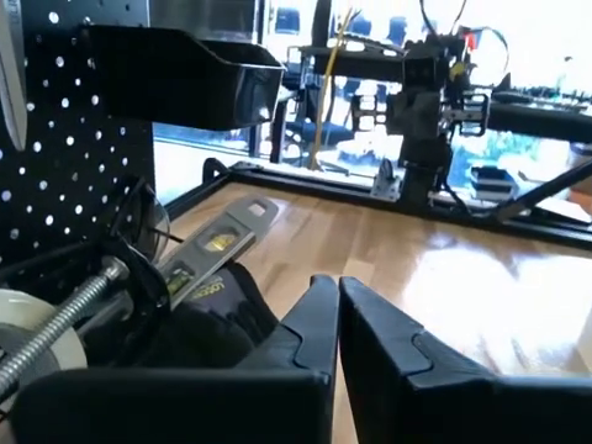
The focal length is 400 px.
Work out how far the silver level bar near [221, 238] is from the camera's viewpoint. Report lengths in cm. 36.1 centimetres
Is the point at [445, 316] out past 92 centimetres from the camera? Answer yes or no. no
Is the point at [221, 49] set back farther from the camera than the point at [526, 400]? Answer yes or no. yes
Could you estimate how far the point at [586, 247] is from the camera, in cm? 64.2 centimetres
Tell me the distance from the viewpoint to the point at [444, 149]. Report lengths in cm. 68.2 centimetres
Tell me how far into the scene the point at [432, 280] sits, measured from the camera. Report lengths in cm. 49.5 centimetres
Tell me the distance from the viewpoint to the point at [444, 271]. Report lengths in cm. 51.8 centimetres
